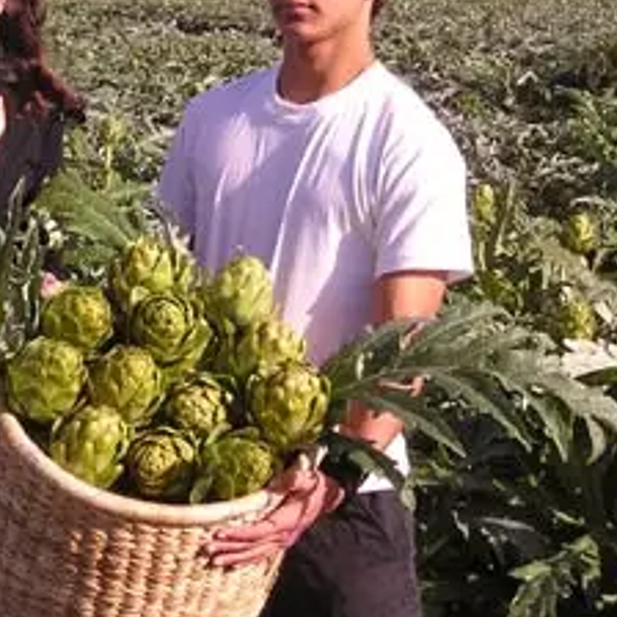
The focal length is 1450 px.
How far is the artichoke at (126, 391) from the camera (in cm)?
197.2
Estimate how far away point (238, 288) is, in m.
2.07
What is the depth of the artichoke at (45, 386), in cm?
197.5
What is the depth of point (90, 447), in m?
1.92
